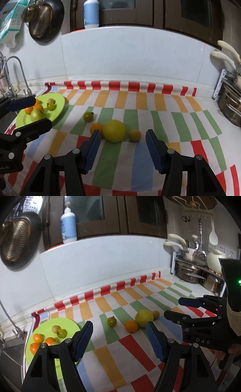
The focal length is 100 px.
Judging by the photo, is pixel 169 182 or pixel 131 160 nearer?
pixel 169 182

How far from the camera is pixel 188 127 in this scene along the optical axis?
0.235m

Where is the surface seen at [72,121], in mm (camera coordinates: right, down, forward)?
(-137, 64, 264)

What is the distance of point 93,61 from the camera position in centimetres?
37.5

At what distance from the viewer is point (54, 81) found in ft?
1.382

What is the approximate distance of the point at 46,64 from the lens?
1.278ft

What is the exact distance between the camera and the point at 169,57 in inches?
13.07

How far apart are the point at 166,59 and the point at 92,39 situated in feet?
0.930

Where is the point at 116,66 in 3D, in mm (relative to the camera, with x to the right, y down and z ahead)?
(-16, -119, 380)

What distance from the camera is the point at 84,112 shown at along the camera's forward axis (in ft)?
0.975

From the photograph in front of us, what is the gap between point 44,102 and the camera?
0.333 meters

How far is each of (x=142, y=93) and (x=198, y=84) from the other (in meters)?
0.274

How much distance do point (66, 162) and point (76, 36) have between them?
0.410 metres

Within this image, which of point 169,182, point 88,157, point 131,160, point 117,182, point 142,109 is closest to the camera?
point 169,182

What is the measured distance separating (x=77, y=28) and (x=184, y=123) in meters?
0.552

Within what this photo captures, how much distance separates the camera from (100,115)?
28.6 centimetres

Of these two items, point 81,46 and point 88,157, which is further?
point 81,46

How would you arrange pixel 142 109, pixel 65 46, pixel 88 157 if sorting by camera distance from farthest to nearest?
pixel 65 46, pixel 142 109, pixel 88 157

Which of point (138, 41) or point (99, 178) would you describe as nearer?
point (99, 178)

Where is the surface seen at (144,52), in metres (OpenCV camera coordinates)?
(0.087, -0.164, 0.337)

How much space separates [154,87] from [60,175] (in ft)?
1.301

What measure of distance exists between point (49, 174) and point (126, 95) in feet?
1.134

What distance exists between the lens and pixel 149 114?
0.289m
